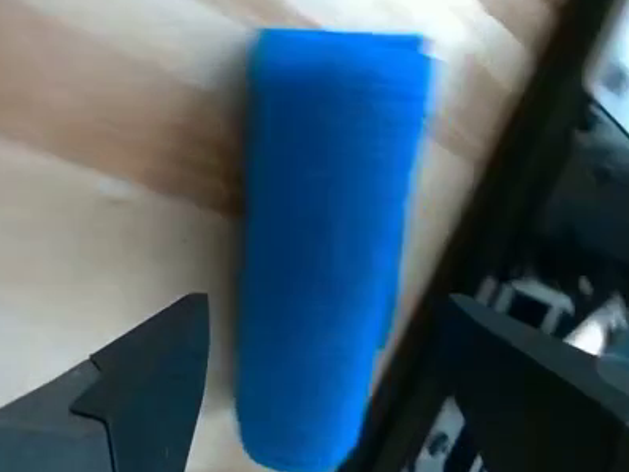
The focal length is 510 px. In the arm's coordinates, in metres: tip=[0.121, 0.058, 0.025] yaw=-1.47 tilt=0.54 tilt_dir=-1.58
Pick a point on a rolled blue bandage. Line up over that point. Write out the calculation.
Rolled blue bandage: at (330, 241)
Where the gripper would land: (307, 297)
Error right in the picture ~ 0.004 m
Error up in the picture ~ 0.014 m
Picture right, in the arm's axes = (cos(yaw), sin(yaw)) = (cos(-1.47), sin(-1.47)) = (0.101, -0.995)
Picture up, in the arm's axes = (-sin(yaw), cos(yaw)) = (0.995, 0.101)
Move = error right * picture right + error up * picture up = 0.004 * (0.101, -0.995) + 0.014 * (0.995, 0.101) = (0.014, -0.003) m
New position = tip + move = (0.121, 0.058) + (0.014, -0.003) = (0.135, 0.055) m
Distance to move = sqrt(0.014**2 + (-0.003)**2) = 0.014 m
Already lined up (within 0.02 m)? 0.014 < 0.02, so yes
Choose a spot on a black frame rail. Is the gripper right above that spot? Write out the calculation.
Black frame rail: at (509, 178)
Where the gripper would land: (307, 297)
Error right in the picture ~ 0.098 m
Error up in the picture ~ 0.006 m
Picture right, in the arm's axes = (cos(yaw), sin(yaw)) = (cos(-1.47), sin(-1.47)) = (0.101, -0.995)
Picture up, in the arm's axes = (-sin(yaw), cos(yaw)) = (0.995, 0.101)
Move = error right * picture right + error up * picture up = 0.098 * (0.101, -0.995) + 0.006 * (0.995, 0.101) = (0.016, -0.097) m
New position = tip + move = (0.121, 0.058) + (0.016, -0.097) = (0.137, -0.039) m
Distance to move = sqrt(0.016**2 + (-0.097)**2) = 0.098 m
Lined up (within 0.02 m)? 0.098 >= 0.02, so no
